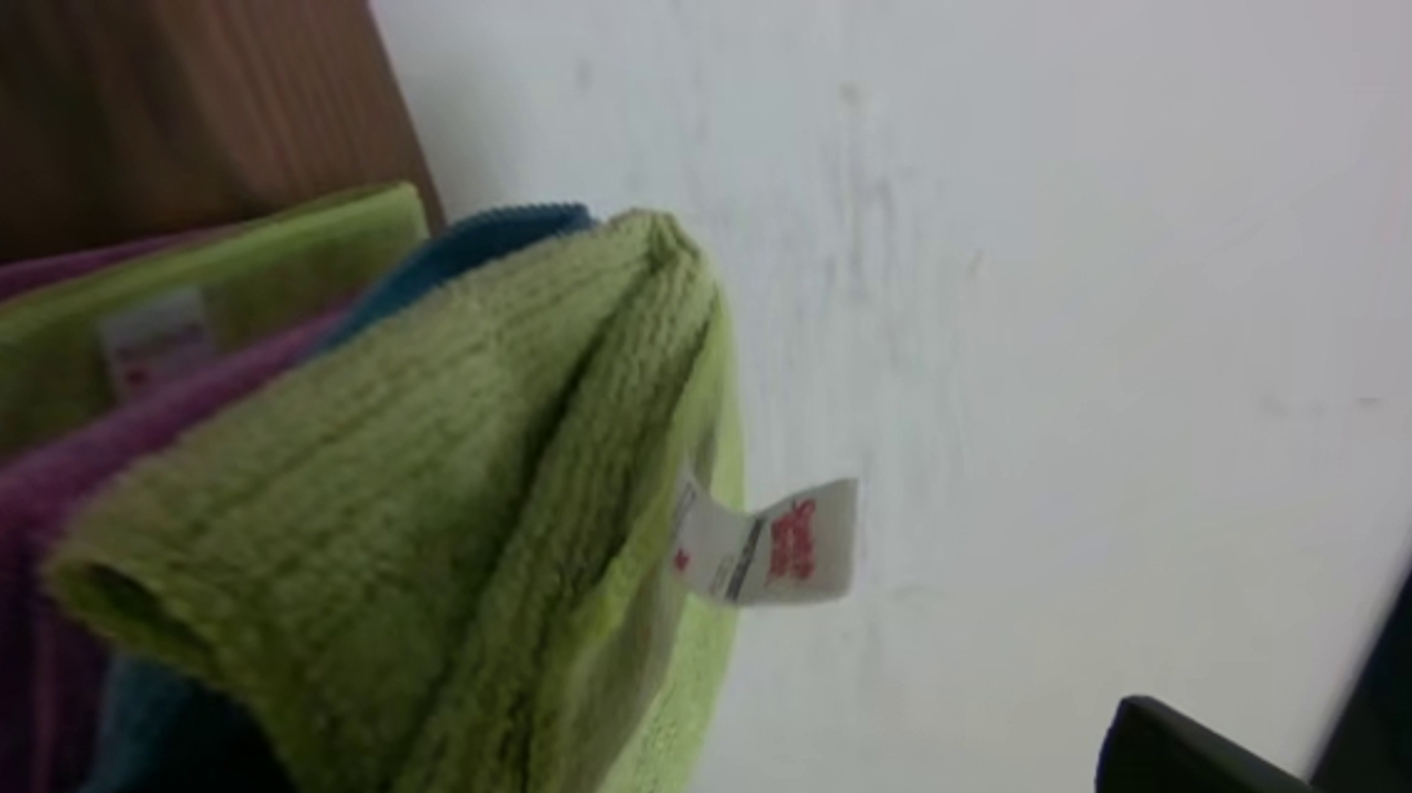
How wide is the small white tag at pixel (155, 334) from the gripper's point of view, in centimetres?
Best guess: 1.3 cm.
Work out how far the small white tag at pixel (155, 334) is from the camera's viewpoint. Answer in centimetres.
14.2 cm.
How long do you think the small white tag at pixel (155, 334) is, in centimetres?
Approximately 2.0 cm.
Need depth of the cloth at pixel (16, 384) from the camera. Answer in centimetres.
Maybe 11.9 cm.
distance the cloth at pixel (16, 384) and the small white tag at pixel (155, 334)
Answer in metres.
About 0.025 m, straight-line.
